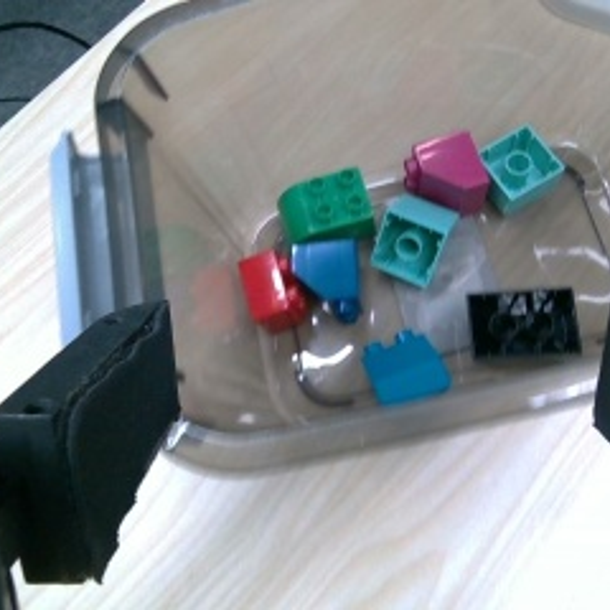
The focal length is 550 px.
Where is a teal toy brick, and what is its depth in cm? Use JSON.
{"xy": [524, 171], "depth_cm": 27.5}
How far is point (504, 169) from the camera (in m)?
0.276
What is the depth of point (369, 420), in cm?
14.6
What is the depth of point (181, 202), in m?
0.224
